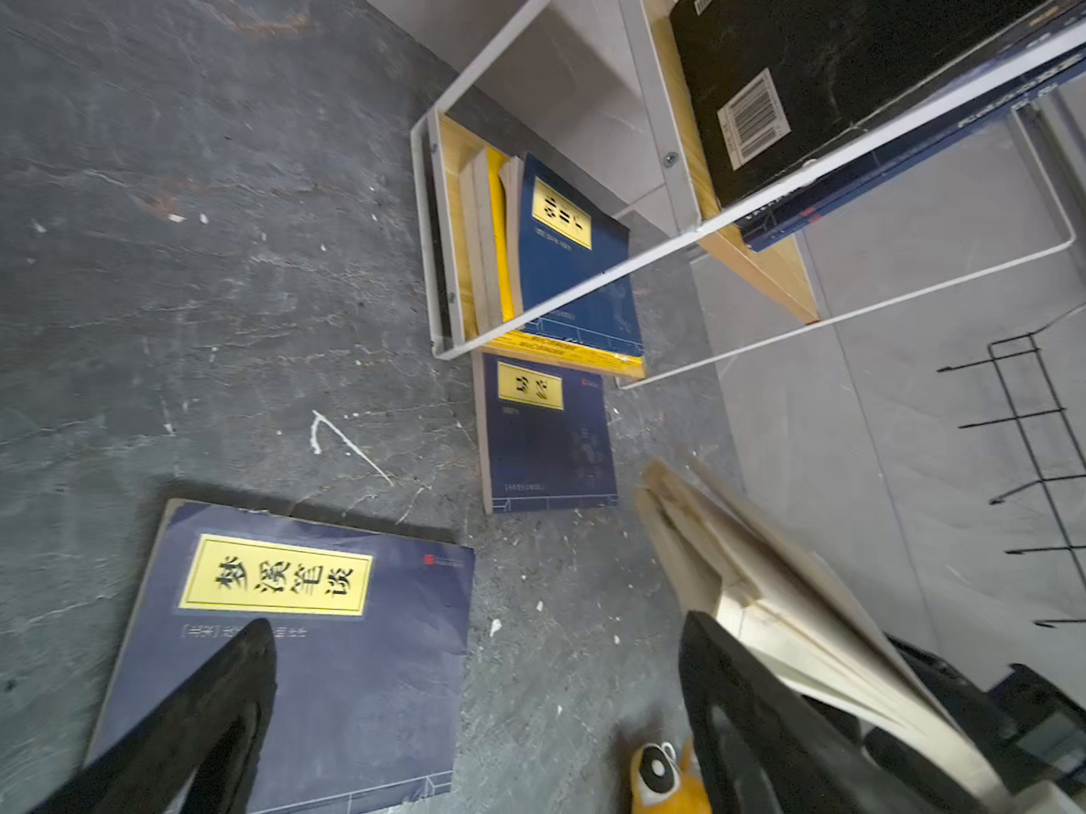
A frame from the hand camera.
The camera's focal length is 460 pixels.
The span of the yellow cover label near column 248, row 574 along its longest direction is 0.09 m.
The navy book near column 565, row 241 has a depth from the camera of 0.38 m.
Between the yellow cover label near column 248, row 574 and the blue book near column 362, row 597, the object deeper in the scene is the blue book.
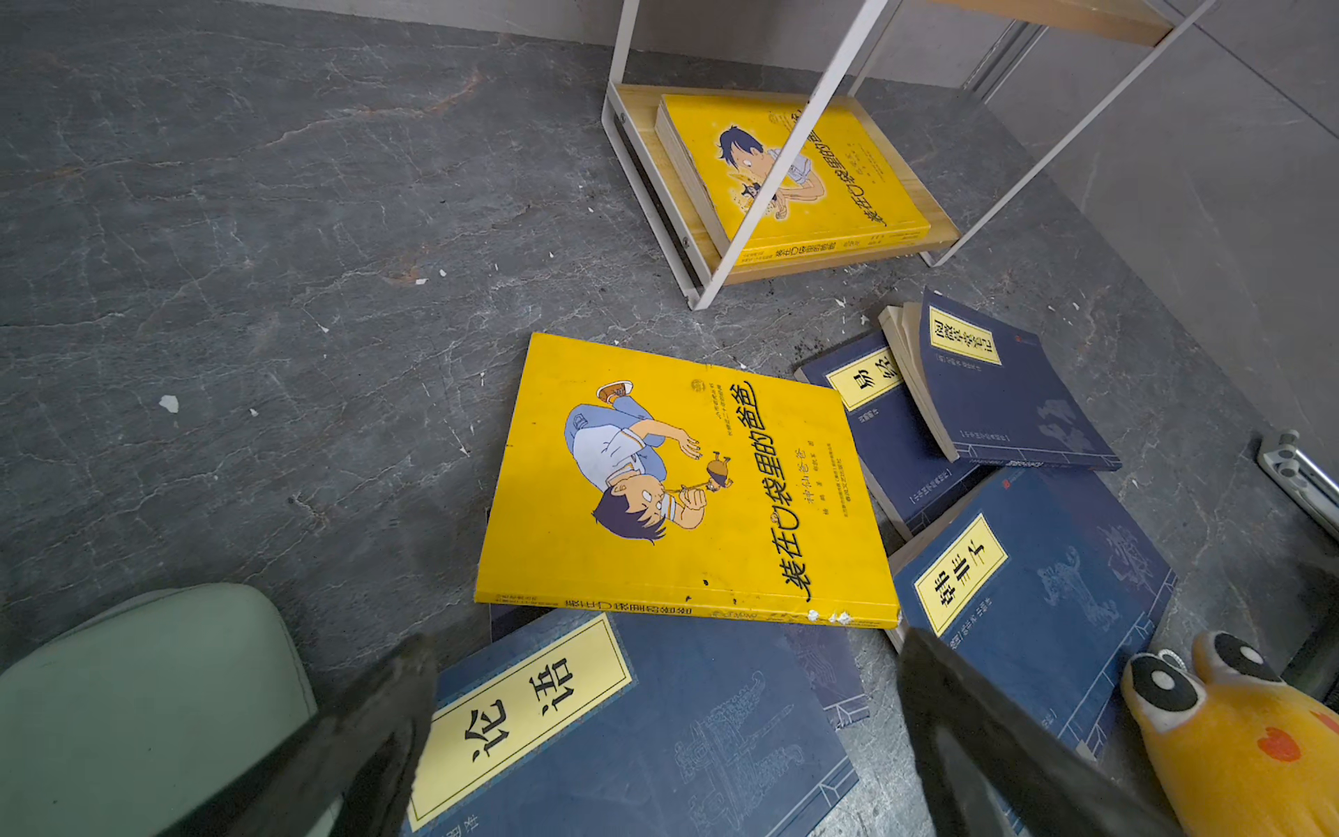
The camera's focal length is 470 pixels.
The span of the yellow book near column 681, row 498 along its longest direction is 0.21 m.
The yellow book near column 681, row 498 has a depth from the camera of 0.25 m.
